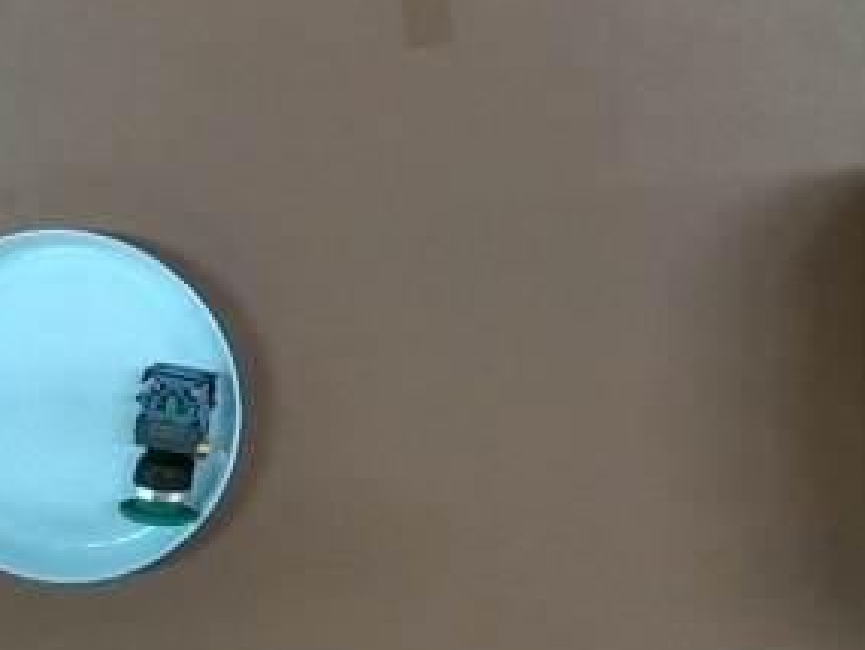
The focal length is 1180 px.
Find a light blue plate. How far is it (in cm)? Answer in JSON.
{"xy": [22, 349], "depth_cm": 61.3}
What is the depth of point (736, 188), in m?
0.600
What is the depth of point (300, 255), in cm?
60.7
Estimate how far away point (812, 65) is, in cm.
59.3
